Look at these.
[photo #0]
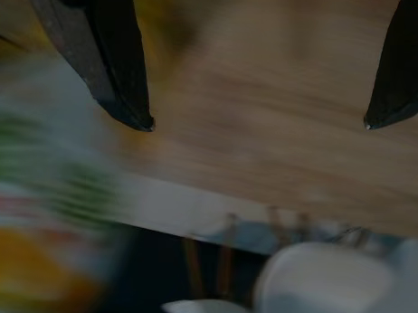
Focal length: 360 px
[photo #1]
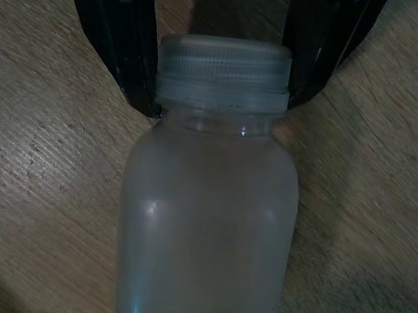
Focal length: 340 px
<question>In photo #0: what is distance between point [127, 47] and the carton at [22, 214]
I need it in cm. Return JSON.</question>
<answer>{"answer_cm": 9.5}</answer>
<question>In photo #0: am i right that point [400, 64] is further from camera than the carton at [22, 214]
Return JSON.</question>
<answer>{"answer": false}</answer>
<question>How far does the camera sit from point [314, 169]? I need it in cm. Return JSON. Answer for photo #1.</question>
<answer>{"answer_cm": 13.2}</answer>
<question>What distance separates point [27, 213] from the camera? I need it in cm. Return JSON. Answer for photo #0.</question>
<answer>{"answer_cm": 14.8}</answer>
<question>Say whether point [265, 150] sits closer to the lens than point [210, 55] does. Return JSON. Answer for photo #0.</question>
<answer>{"answer": false}</answer>
